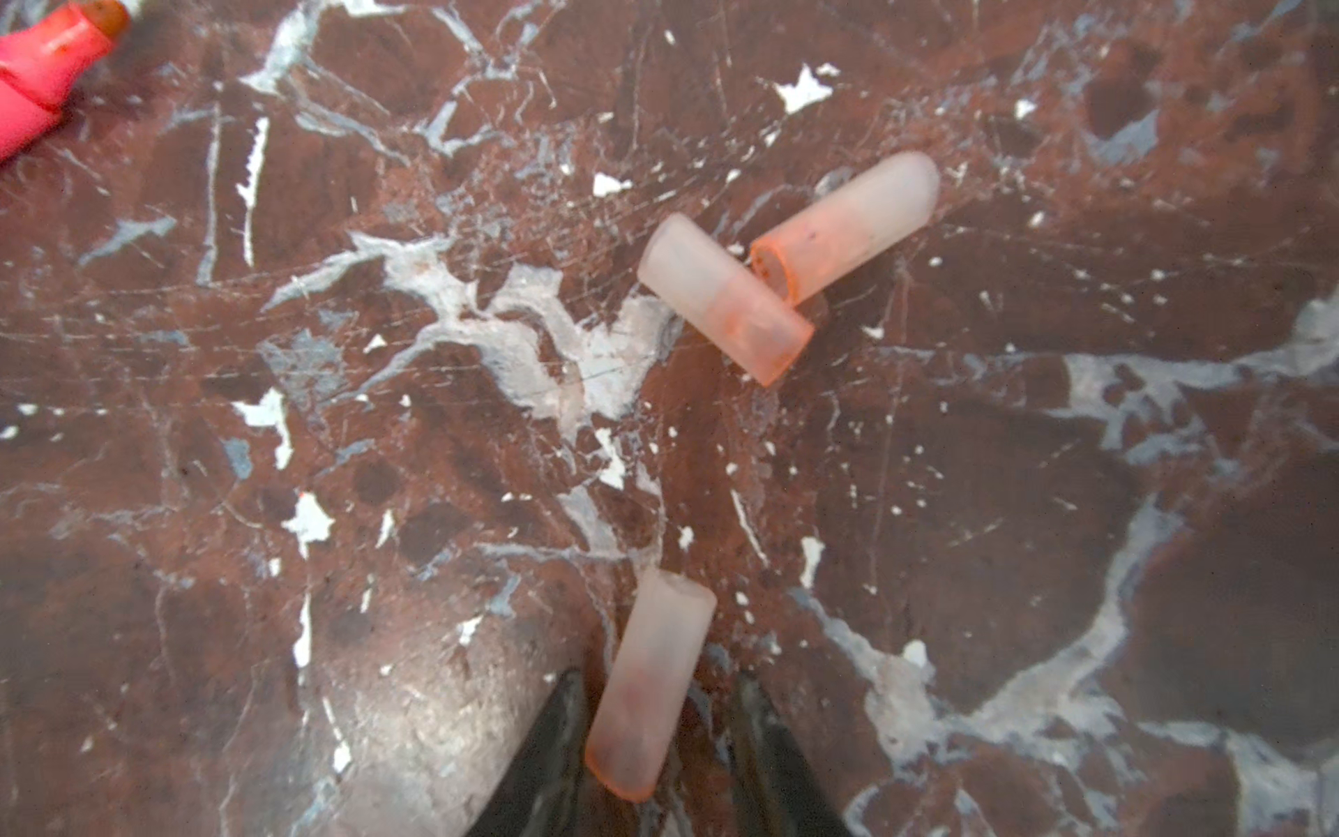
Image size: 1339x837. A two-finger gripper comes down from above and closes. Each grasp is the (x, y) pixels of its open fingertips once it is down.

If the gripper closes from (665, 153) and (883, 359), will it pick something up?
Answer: Yes

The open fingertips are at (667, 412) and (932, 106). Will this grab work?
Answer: Yes

